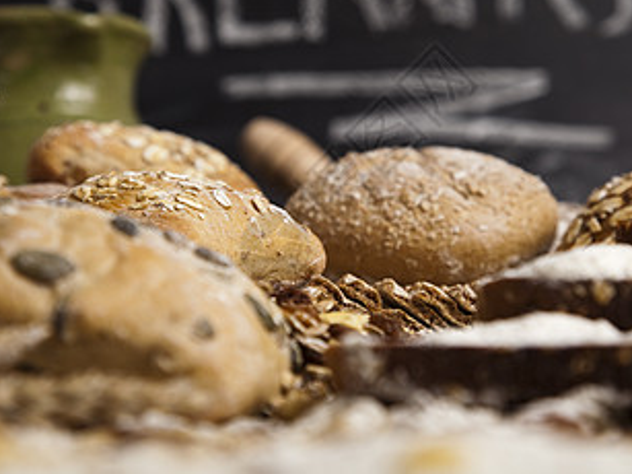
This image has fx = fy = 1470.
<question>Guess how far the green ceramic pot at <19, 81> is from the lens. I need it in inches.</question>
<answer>The depth is 28.3 inches.</answer>
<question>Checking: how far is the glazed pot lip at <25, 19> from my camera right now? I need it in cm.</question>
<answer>About 71.3 centimetres.</answer>
